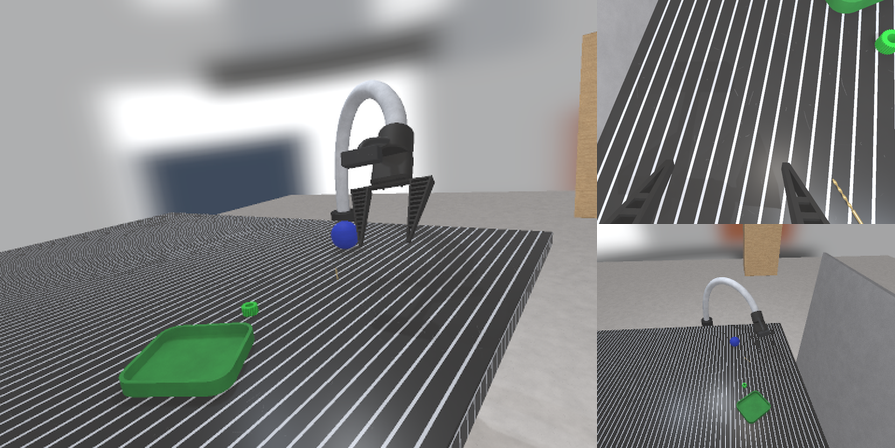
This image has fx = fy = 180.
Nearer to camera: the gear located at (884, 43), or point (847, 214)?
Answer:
point (847, 214)
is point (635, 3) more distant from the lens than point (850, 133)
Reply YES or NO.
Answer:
YES
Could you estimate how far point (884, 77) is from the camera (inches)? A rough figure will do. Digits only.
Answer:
8
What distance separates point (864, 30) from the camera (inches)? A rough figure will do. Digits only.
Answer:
9
